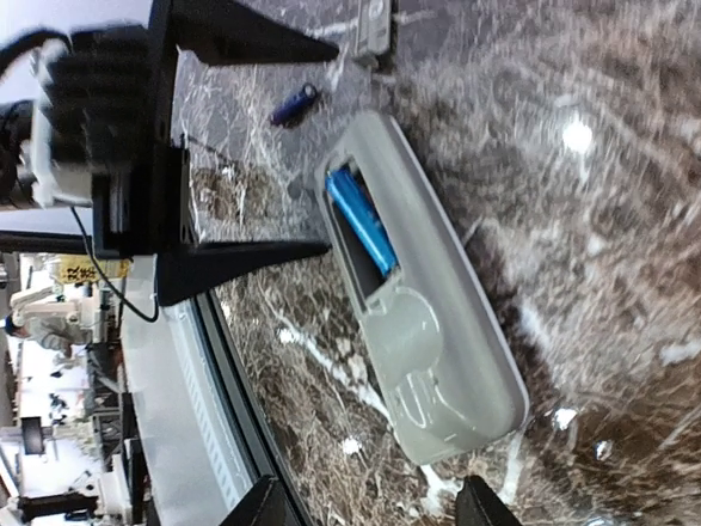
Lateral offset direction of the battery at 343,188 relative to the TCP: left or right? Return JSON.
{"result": "left"}

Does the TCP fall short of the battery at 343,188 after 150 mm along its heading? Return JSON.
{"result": false}

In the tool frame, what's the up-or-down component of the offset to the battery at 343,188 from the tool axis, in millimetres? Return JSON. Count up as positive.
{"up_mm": 57}

